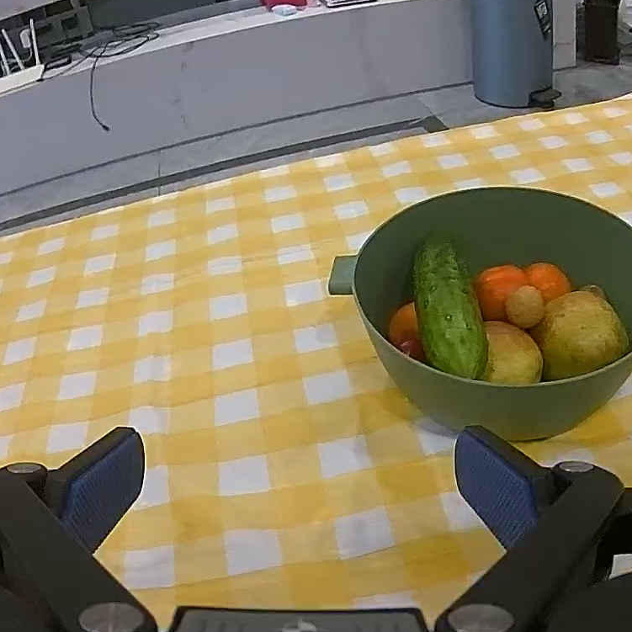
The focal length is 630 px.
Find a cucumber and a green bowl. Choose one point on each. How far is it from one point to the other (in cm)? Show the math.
Cucumber: pixel (443, 289), depth: about 34.3 cm
Green bowl: pixel (494, 225), depth: about 44.9 cm
Gap in the image plane: about 8.1 cm
Depth gap = 44.9 - 34.3 = 10.6 cm
Distance = sqrt(gap in the image plane^2 + depth gap^2) = sqrt(8.1^2 + 10.6^2) = 13.3 cm
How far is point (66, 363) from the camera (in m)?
0.487
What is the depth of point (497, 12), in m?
1.558
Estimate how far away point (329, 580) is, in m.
0.311
